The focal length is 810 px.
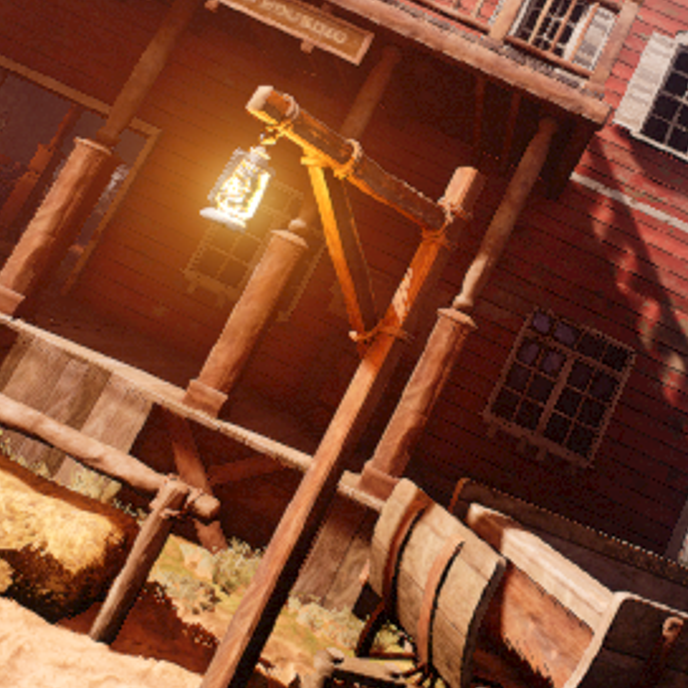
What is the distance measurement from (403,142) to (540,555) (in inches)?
263

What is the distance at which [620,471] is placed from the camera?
375 inches

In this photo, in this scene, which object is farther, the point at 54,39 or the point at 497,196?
the point at 54,39

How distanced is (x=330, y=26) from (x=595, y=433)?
5.67 meters

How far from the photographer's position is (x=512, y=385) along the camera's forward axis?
9901 millimetres

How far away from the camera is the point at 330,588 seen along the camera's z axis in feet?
23.4

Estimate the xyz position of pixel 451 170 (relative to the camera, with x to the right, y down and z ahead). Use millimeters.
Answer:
(1373, -2196, 9934)

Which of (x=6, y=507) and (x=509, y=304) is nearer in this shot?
(x=6, y=507)

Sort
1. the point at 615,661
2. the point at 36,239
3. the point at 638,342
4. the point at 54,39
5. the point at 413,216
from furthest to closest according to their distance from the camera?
1. the point at 54,39
2. the point at 638,342
3. the point at 36,239
4. the point at 413,216
5. the point at 615,661

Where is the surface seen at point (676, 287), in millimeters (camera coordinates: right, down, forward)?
(4113, -686, 9467)

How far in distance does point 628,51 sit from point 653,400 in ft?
14.7

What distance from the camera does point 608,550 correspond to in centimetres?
565

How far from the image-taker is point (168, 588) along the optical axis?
6226 millimetres

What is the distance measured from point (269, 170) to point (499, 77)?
3.29 metres

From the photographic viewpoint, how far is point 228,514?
7481 millimetres

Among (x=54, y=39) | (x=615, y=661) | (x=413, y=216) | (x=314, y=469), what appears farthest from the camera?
(x=54, y=39)

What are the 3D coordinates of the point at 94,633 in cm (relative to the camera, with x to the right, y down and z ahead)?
(-133, 156, 523)

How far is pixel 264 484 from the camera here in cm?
745

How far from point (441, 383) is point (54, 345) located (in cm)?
326

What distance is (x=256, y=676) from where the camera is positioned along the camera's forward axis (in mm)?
5509

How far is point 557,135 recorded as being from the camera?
786 cm

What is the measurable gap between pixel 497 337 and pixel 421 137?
2692 millimetres

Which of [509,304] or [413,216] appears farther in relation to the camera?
[509,304]
